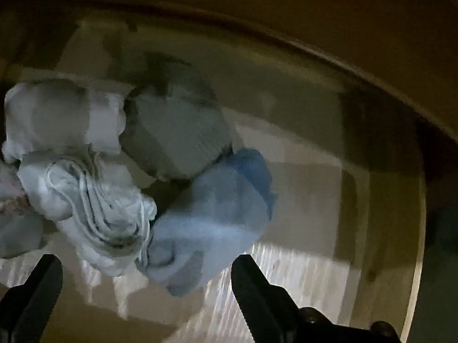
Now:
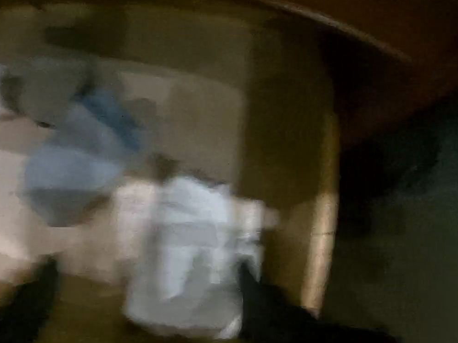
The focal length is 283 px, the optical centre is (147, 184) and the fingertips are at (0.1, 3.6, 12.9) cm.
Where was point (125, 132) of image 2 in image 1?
[268, 197]
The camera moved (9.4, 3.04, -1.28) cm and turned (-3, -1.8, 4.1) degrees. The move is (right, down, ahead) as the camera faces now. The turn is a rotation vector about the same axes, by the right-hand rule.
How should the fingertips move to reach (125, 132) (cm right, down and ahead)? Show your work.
In image 1: (268, 197)
Lens distortion: small
Corrected for the turn = (268, 197) rotated by (3, 1.8, -4.1) degrees = (279, 173)
Disparity in x = 279 - 125 = 154 px
Pixels from centre = 279 - 147 = 132 px
Depth = (focal length · move right - pixels from centre · move ahead) / disparity = (283 · 9.4 - 132 · (-1.28)) / 154 = (2660.2 - (-168.96)) / 154 = 2829.16 / 154 = 18.4 cm
Right of the camera = (x - centre x) · depth / focal length = (125 - 147) · 18.4 / 283 = -1.4 cm
Down from the camera = (y - centre y) · depth / focal length = (132 - 184) · 18.4 / 283 = -3.4 cm
From the fingertips = (right, down, depth) - fingertips = (-1.4, -3.4, 18.4) - (0.1, 3.6, 12.9) = (-1.5, -7.0, 5.5) cm
Between the fingers? no
